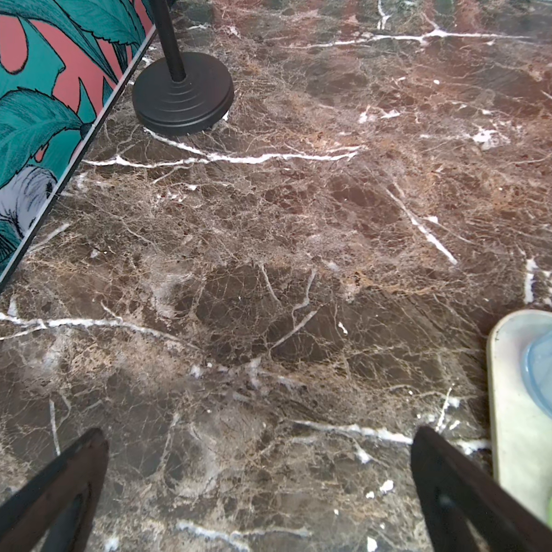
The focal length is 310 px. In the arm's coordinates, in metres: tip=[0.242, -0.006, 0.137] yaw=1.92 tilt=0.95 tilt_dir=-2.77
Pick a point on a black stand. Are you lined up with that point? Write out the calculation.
Black stand: at (183, 89)
Spot straight below the gripper: (261, 443)
Gap right in the image ≈ -0.076 m
Gap up in the image ≈ 0.315 m
Image right, in the arm's axes = (cos(yaw), sin(yaw)) = (cos(1.92), sin(1.92)) = (-0.342, 0.940)
Image up, in the arm's axes = (-sin(yaw), cos(yaw)) = (-0.940, -0.342)
Move = gap right · image right + gap up · image up = -0.076 · (-0.342, 0.940) + 0.315 · (-0.940, -0.342) = (-0.270, -0.179) m
Goal = tip + move = (0.242, -0.006) + (-0.270, -0.179) = (-0.028, -0.185) m
Length of the move = √((-0.270)² + (-0.179)²) = 0.324 m
Lined up (within 0.02 m)? 0.324 ≥ 0.02, so no
